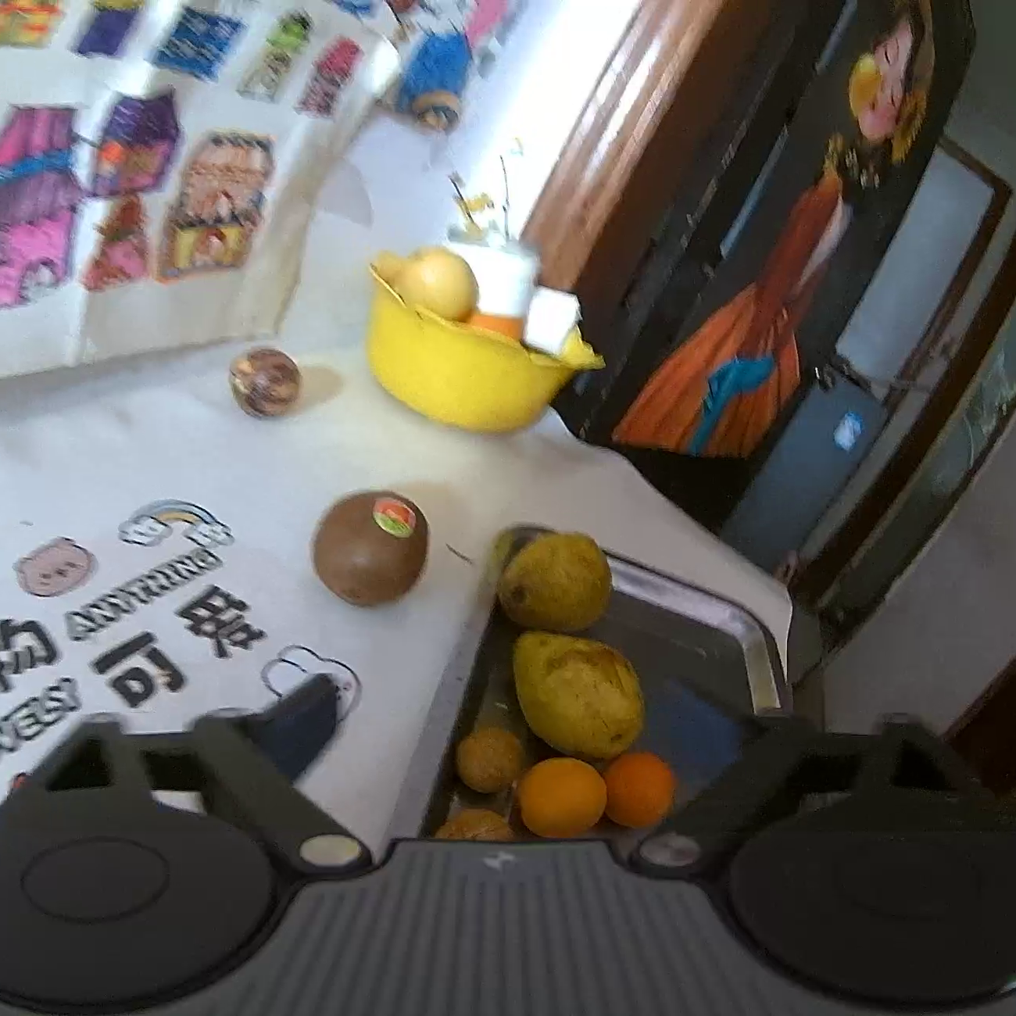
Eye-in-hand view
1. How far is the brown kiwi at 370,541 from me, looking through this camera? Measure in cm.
The brown kiwi at 370,541 sits about 25.5 cm away.
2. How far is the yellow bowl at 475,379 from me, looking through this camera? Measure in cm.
The yellow bowl at 475,379 sits about 42.8 cm away.
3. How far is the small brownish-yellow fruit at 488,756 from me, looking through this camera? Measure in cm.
The small brownish-yellow fruit at 488,756 sits about 21.7 cm away.
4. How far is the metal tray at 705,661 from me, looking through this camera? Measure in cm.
The metal tray at 705,661 sits about 34.8 cm away.
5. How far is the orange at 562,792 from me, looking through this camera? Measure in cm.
The orange at 562,792 sits about 20.4 cm away.
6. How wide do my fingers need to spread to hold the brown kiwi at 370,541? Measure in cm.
Maybe 5.4 cm.
